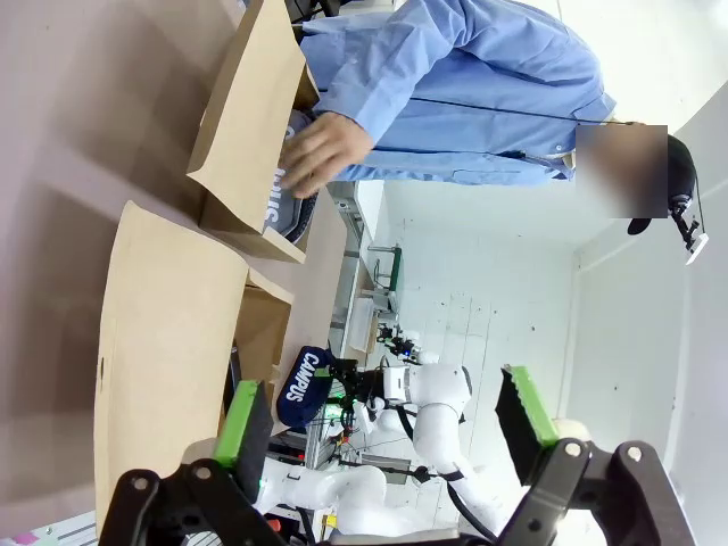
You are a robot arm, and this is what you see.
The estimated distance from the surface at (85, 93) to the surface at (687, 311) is 292.6 cm.
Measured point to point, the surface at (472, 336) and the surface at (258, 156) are 340.0 cm apart.
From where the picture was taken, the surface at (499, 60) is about 61.3 cm away.
